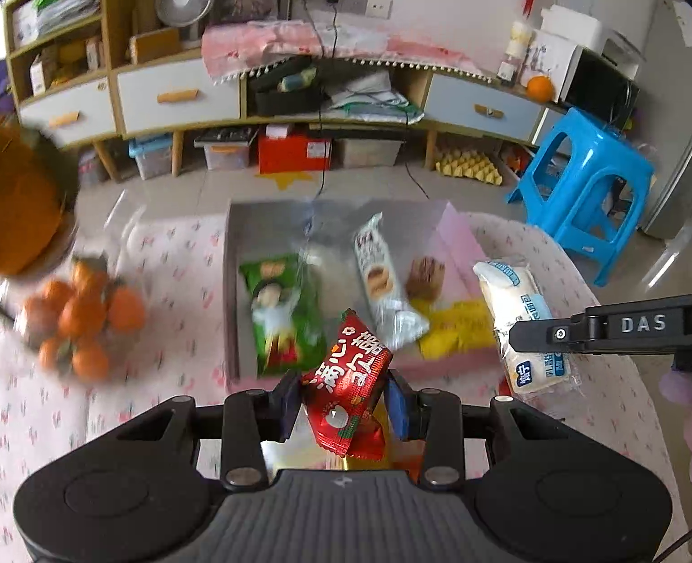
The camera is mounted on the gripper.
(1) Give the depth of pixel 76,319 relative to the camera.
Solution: roughly 19.3 centimeters
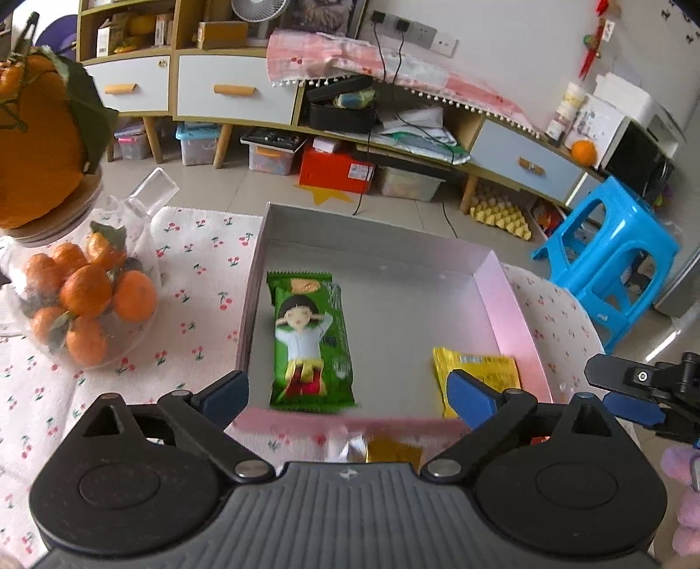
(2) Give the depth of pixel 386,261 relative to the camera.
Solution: roughly 34.3 centimeters
